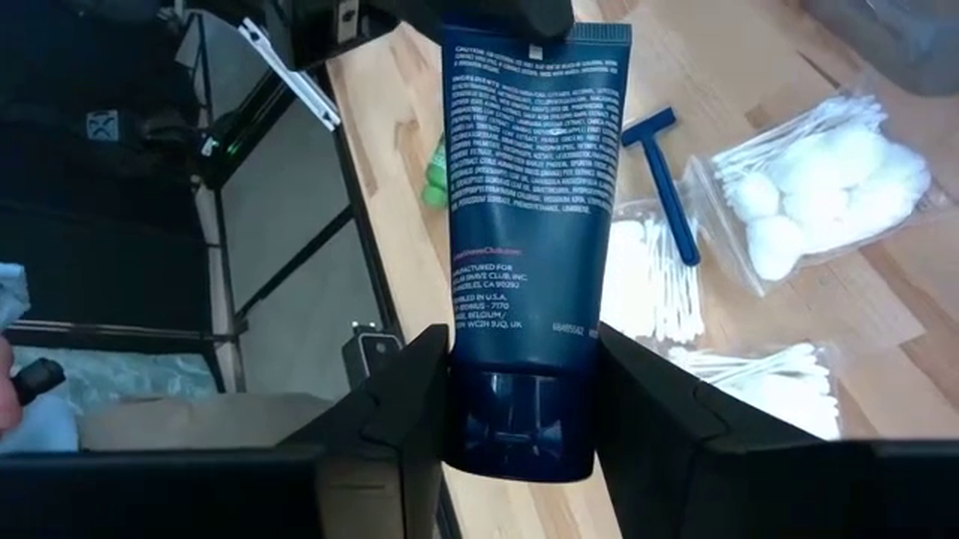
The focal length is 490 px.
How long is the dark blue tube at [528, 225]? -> 8.2 centimeters
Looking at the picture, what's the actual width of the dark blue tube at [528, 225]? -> 3.0 centimeters
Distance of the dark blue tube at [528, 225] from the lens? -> 9.1 centimeters
